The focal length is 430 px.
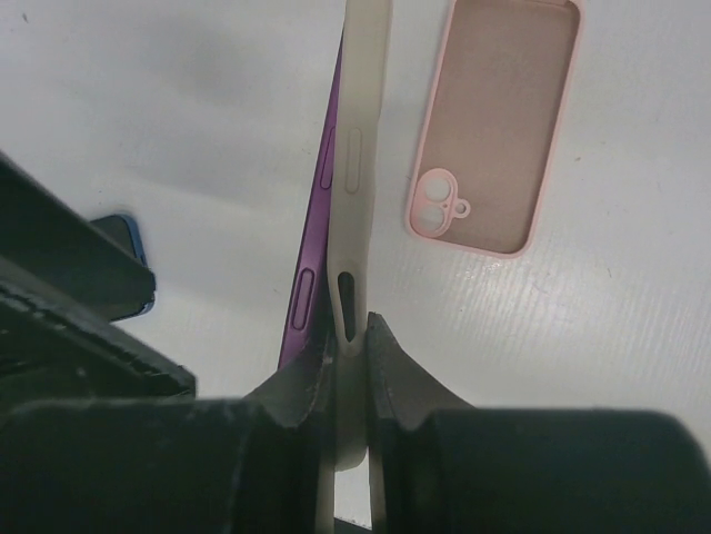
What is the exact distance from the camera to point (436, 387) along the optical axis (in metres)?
0.085

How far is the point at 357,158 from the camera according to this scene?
0.360 feet

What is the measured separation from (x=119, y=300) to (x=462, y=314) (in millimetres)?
184

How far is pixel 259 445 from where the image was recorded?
0.117 ft

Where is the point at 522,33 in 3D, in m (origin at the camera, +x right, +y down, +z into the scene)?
(0.096, -0.138, 0.248)

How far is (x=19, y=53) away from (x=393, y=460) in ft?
1.277

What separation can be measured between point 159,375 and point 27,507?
70 mm

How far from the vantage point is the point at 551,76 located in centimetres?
24.7

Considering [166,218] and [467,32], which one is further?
[166,218]

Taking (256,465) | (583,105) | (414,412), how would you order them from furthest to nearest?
(583,105)
(414,412)
(256,465)

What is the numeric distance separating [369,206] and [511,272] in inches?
6.75

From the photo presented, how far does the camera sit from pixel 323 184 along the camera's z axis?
0.113 metres

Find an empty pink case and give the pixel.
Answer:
(494, 122)

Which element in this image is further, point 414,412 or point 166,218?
point 166,218

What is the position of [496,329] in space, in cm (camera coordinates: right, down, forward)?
(8.4, 3.4, 26.0)

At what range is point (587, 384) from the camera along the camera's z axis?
254mm

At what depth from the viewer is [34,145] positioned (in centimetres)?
30.2

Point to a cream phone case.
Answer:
(360, 144)

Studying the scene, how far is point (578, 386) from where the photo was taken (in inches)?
10.03
